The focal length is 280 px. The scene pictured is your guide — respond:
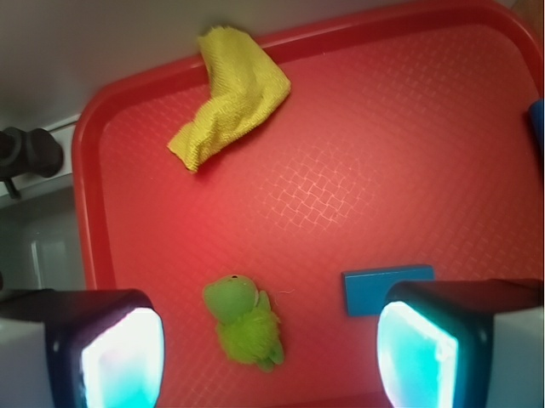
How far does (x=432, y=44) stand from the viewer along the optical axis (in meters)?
0.226

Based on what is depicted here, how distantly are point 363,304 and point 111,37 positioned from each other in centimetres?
29.1

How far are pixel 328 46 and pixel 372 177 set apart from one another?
11.9 cm

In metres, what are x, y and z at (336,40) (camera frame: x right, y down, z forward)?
(0.066, -0.143, 0.232)

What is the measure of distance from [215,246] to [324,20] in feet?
0.698

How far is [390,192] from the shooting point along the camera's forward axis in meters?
0.222

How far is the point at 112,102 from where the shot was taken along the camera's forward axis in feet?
0.844

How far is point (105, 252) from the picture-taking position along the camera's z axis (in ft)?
0.808

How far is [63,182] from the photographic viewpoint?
27.2 centimetres

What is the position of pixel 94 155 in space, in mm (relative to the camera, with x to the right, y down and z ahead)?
(-155, -49, 259)

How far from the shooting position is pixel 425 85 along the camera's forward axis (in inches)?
8.82

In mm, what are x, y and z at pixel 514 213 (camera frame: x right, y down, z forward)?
(206, 5, 208)

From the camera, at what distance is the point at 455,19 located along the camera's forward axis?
220mm

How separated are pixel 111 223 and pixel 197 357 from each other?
14.1cm

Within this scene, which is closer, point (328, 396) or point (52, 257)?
point (328, 396)

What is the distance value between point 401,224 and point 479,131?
103mm

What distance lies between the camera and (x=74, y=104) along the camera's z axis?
10.69 inches

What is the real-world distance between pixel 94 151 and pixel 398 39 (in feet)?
0.961

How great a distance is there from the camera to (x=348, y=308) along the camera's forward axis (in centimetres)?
21.2
